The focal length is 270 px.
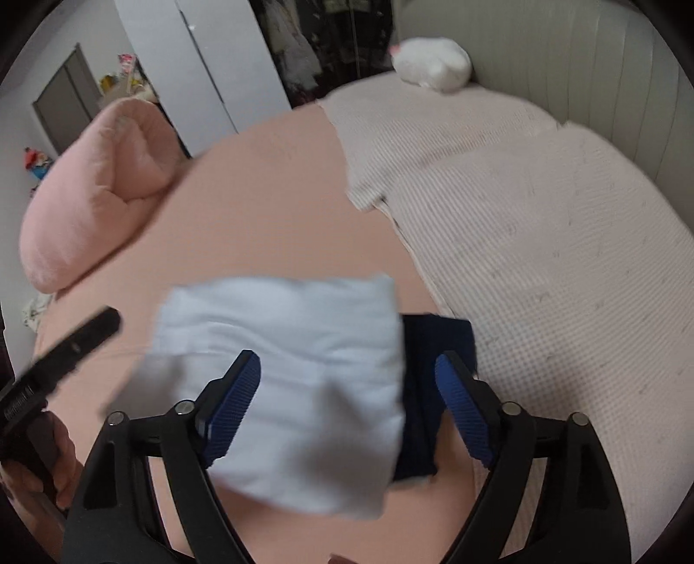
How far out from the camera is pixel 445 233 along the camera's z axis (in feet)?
0.898

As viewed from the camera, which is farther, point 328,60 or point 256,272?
point 328,60

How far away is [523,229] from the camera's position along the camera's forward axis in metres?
0.233

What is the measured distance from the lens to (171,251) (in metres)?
0.485

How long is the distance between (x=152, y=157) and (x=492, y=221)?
37.24 inches

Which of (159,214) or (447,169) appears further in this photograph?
(159,214)

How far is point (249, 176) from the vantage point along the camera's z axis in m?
0.579

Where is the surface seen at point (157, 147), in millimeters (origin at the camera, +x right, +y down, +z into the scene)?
(-661, -484, 678)

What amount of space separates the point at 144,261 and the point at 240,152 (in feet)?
1.461

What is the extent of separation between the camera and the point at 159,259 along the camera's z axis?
483mm

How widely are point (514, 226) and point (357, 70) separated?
1.797m

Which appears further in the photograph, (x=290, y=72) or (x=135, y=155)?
(x=290, y=72)

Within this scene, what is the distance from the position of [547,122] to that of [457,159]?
0.236 metres

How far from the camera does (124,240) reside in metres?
0.578

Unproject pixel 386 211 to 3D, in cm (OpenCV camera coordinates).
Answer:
(5.5, -9.8, 34.4)

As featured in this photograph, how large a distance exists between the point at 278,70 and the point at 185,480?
192.3 cm

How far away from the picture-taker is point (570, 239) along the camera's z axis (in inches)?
7.93

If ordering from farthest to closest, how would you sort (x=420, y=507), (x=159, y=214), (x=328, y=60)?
(x=328, y=60) > (x=159, y=214) > (x=420, y=507)

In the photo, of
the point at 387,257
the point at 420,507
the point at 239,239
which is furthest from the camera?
the point at 239,239

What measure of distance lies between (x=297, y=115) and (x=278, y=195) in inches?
21.56

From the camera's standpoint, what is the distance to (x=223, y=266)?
400mm

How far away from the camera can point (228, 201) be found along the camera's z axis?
530 mm

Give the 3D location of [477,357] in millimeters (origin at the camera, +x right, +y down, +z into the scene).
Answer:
(109, 61, 195)
